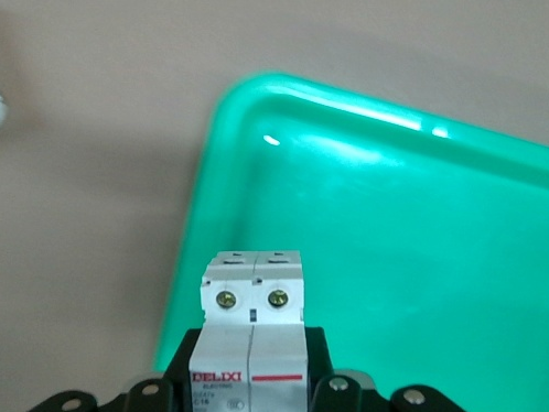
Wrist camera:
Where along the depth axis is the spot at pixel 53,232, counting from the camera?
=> About 0.289 meters.
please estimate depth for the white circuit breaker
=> About 0.148 meters.
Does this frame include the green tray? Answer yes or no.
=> Yes.
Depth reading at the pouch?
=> Pouch not found.
